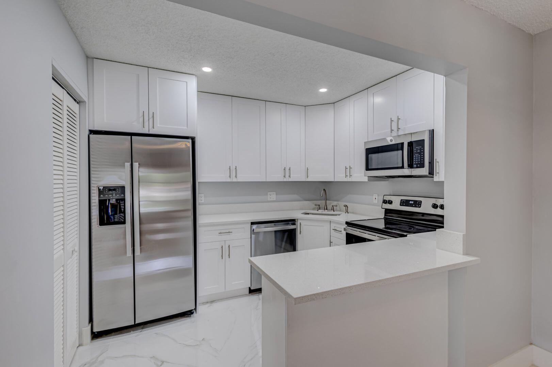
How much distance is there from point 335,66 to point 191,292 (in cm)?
261

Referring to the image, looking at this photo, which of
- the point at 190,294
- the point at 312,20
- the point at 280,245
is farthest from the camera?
the point at 280,245

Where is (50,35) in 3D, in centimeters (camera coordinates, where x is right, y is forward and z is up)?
(-121, 137, 80)

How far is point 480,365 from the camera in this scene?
1583mm

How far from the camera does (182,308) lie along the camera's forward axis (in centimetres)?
250

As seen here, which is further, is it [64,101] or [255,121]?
[255,121]

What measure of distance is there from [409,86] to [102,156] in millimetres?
2849

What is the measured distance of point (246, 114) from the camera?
3.33 m

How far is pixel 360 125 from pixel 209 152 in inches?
73.5

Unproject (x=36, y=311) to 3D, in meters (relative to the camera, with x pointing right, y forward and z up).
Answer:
(-1.05, 1.12, -0.56)

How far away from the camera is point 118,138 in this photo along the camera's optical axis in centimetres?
223

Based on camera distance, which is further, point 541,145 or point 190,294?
point 190,294

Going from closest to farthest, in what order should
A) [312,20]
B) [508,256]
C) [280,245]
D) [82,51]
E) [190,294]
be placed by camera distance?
[312,20]
[508,256]
[82,51]
[190,294]
[280,245]

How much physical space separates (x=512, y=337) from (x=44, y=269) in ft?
9.34

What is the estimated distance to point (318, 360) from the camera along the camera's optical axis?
1.17 m

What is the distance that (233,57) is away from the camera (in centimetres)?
222

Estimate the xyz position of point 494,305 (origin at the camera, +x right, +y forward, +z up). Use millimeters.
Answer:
(1410, 1640, -789)

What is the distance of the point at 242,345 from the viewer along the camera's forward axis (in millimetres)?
2104

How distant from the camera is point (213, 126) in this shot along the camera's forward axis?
315cm

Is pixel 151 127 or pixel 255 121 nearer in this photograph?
pixel 151 127

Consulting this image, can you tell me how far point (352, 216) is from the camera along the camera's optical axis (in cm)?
326

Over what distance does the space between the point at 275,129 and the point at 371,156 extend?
52.7 inches

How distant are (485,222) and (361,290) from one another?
0.99 metres
